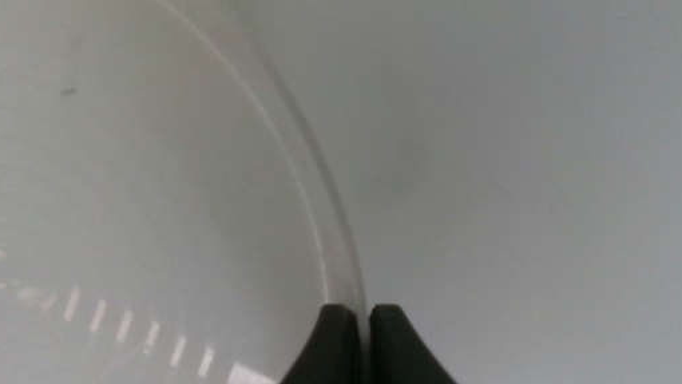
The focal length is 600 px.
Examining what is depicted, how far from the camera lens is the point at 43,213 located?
136mm

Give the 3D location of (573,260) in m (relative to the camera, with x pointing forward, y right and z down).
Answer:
(0.197, 0.074, 0.022)

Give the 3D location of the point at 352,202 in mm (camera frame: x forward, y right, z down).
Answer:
(191, 4, 3)

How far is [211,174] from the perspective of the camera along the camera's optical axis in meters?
0.13

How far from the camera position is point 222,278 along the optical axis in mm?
137

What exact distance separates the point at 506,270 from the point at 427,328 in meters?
0.03

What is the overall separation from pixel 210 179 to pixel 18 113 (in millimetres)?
44

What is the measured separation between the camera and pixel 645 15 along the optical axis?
18.2 centimetres

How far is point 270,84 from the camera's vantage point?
184 mm

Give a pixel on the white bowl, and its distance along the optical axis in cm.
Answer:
(100, 187), 13.4 cm

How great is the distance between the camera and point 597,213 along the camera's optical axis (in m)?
0.19

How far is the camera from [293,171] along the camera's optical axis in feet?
0.62

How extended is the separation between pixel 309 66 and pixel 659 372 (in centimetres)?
15.5

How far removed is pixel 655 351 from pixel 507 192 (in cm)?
7.6

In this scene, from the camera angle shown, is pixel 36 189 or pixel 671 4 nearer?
pixel 36 189

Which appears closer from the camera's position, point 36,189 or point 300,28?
point 36,189

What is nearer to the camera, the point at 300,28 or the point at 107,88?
the point at 107,88

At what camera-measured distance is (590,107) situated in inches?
7.35
